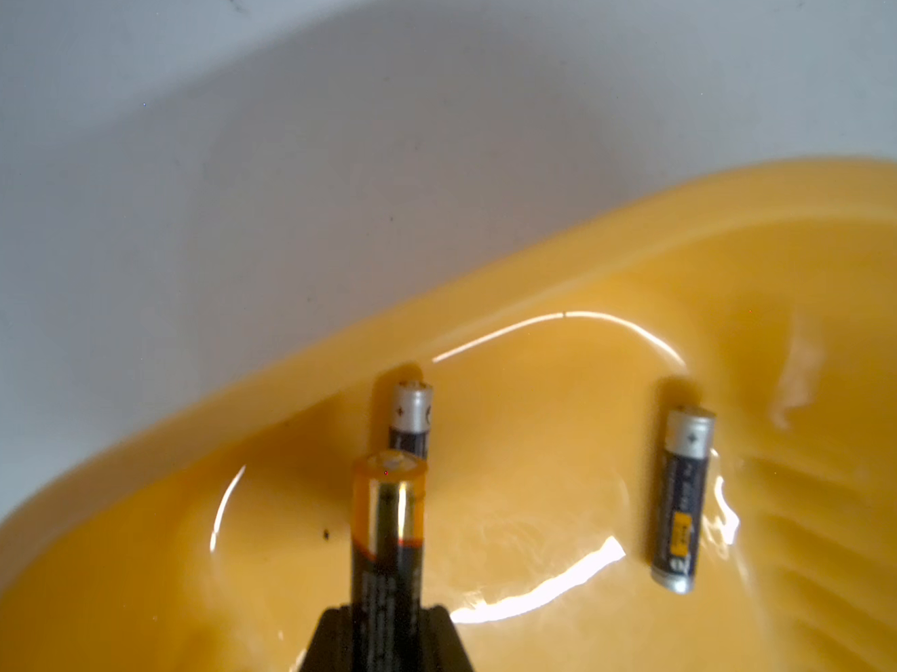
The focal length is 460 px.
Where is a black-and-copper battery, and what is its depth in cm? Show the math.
Location: (391, 472)
Opposite edges: (351, 590), (419, 593)
Apparent size = √((419 - 351)² + (593 - 590)²) = 68 px
Actual size ≈ 1.2 cm
Depth = focal length · actual size / apparent size = 460 · 1.2 / 68 = 8.1 cm
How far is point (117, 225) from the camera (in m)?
0.11
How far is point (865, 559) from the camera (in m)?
0.10
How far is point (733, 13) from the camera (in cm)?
10.1
